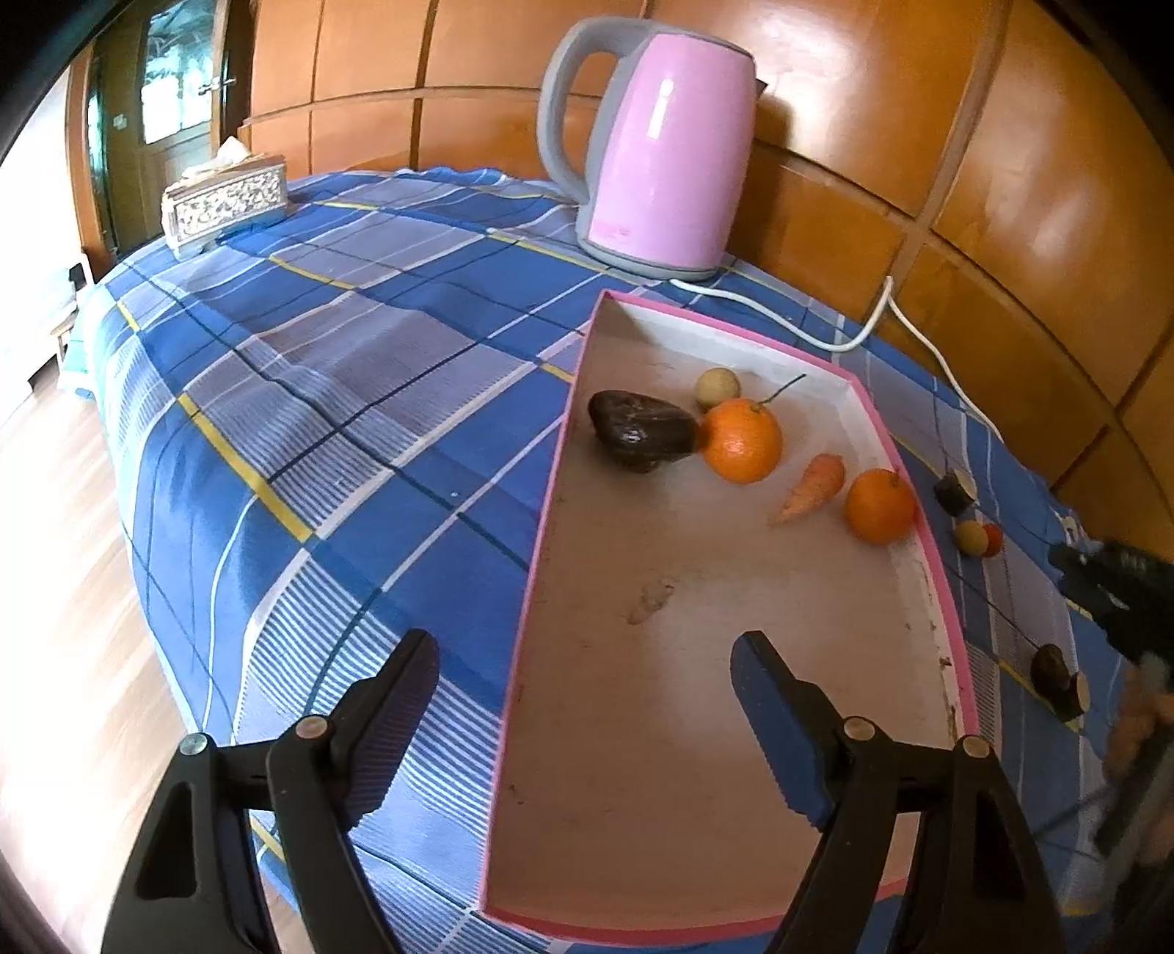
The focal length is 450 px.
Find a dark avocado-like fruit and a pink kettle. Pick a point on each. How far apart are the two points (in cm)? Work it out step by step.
Dark avocado-like fruit: at (639, 437), depth ~ 18.4 cm
Pink kettle: at (661, 147), depth ~ 27.4 cm
Gap across the image ~ 26.8 cm
Depth gap = 27.4 - 18.4 = 9.0 cm
Distance = sqrt(gap across the image**2 + depth gap**2) = sqrt(26.8**2 + 9.0**2) = 28.3 cm
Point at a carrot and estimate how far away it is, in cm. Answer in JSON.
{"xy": [811, 489], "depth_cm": 20.4}
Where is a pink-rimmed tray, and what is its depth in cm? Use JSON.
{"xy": [943, 588], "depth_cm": 16.4}
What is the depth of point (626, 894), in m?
0.099
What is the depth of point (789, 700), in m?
0.079
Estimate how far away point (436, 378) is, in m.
0.226
